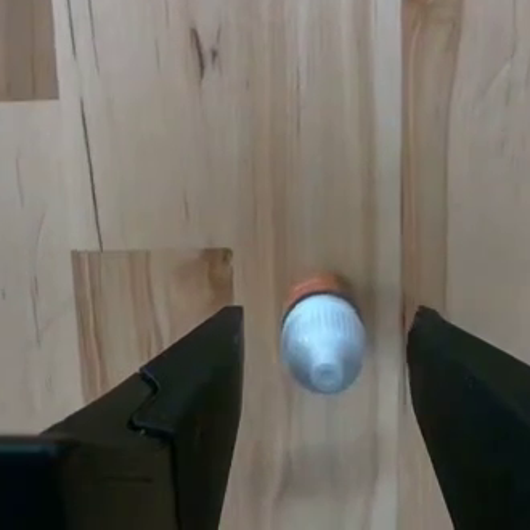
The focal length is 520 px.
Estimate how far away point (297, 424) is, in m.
0.157
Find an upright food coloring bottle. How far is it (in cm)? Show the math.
Pixel: (322, 334)
Opposite edges: (280, 334), (366, 334)
Apparent span = 366 - 280 = 86 px
Real span ~ 1.9 cm
Depth = focal length * real span / apparent span = 520 * 1.9 / 86 = 11.5 cm
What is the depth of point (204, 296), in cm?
15.2
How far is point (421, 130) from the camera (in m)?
0.145
